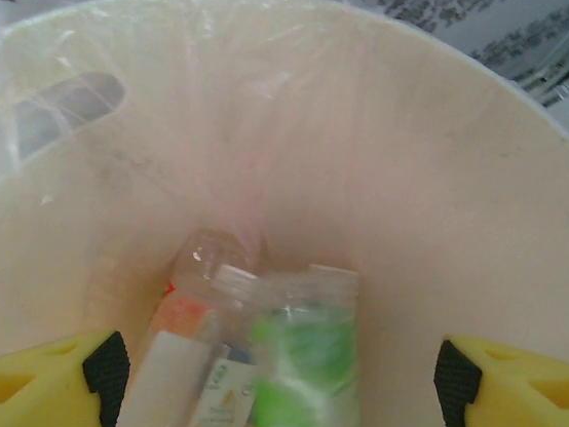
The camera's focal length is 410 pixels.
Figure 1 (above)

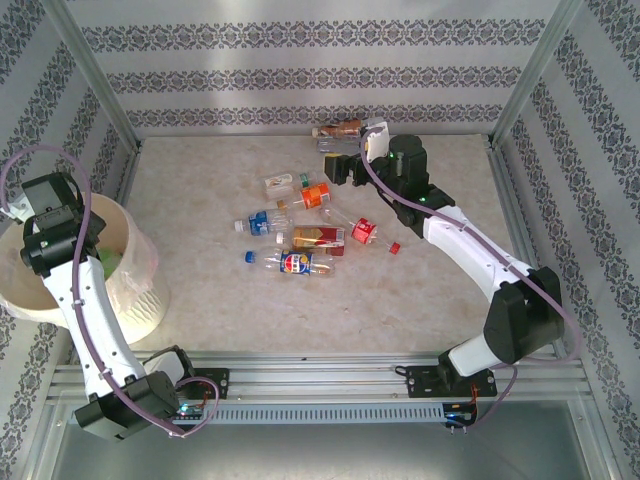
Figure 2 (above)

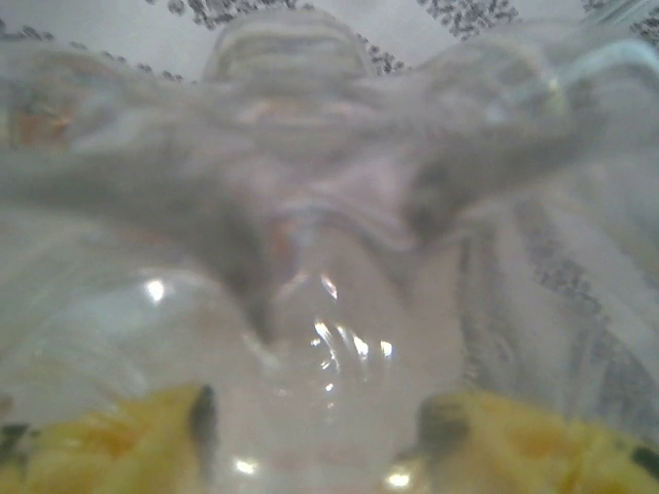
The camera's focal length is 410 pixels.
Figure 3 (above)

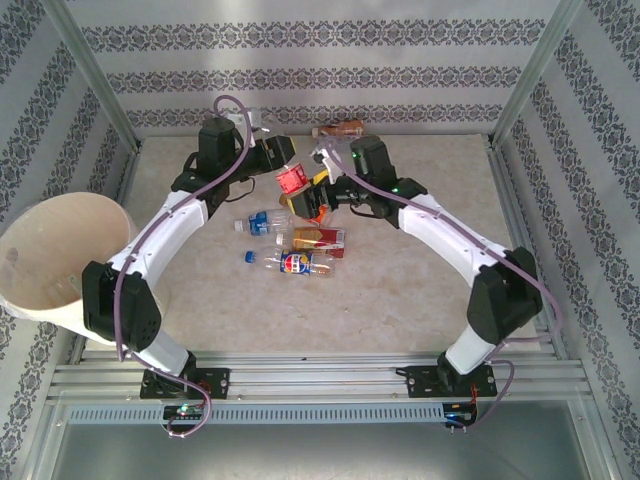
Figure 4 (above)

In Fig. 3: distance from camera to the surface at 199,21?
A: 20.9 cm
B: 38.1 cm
B: 38.1 cm
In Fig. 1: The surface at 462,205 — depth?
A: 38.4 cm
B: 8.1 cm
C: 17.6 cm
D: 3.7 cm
C: 17.6 cm
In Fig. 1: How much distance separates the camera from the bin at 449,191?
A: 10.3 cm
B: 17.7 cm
B: 17.7 cm
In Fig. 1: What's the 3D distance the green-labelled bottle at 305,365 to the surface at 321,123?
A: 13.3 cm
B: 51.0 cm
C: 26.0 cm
A: 13.3 cm
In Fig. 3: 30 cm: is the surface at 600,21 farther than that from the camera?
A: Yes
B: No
A: Yes
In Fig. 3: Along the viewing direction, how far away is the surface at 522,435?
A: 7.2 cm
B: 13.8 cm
A: 7.2 cm
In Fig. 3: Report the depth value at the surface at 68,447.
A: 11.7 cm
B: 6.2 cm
B: 6.2 cm
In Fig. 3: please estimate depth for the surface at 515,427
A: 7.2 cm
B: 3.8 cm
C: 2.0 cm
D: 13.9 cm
A: 7.2 cm
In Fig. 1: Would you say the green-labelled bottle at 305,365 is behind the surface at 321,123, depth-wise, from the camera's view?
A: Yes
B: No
A: Yes
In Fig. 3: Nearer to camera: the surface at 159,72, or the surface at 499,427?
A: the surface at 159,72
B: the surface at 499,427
B: the surface at 499,427
